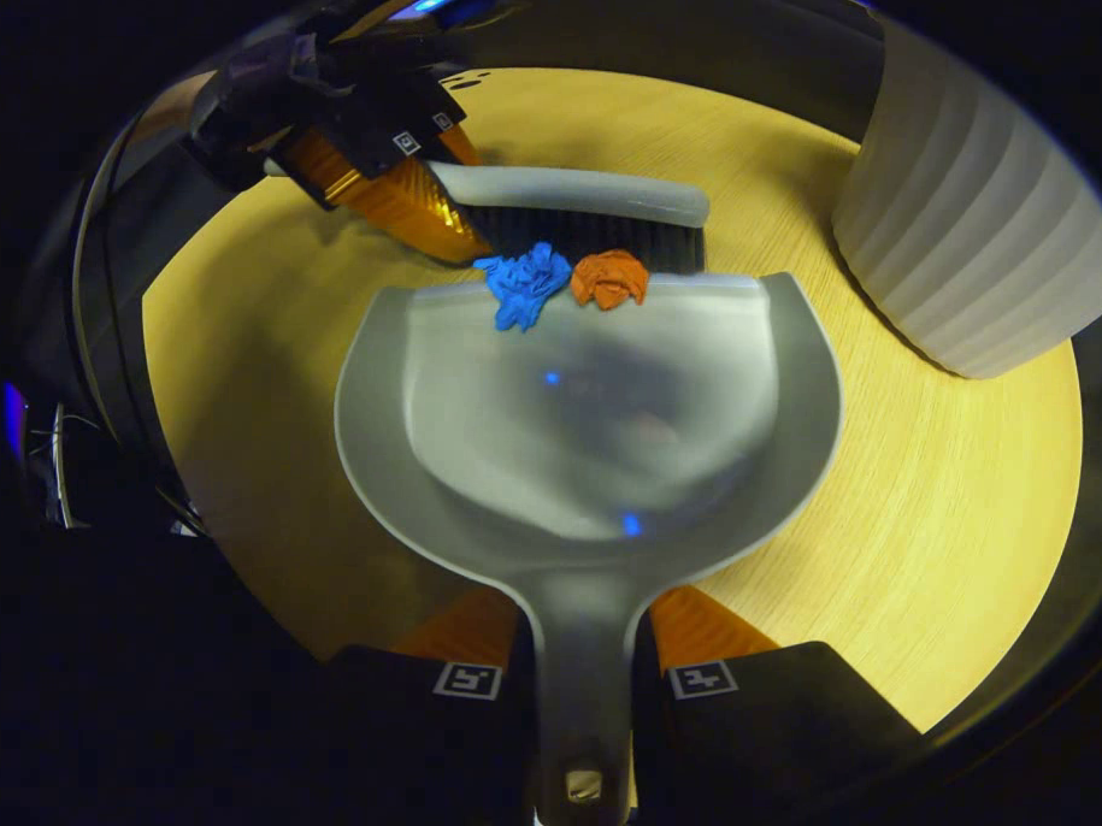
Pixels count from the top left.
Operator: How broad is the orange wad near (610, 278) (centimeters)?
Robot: 3.7 cm
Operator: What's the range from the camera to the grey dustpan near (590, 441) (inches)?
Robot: 6.4 in
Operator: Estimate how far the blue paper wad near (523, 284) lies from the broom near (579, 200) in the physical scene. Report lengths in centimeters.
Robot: 5.4 cm
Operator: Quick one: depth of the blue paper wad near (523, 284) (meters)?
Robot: 0.177 m
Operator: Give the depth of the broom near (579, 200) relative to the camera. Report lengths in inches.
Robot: 5.8 in
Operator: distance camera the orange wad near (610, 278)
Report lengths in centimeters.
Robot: 17.0 cm
